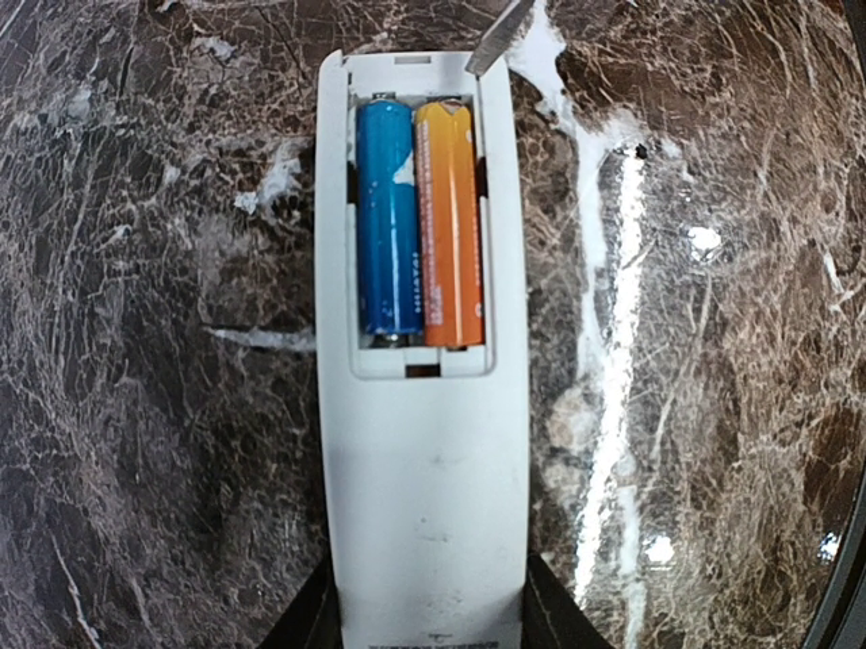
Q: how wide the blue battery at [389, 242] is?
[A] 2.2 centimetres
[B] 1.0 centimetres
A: B
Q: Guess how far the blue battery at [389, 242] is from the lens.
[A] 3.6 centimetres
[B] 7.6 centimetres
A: B
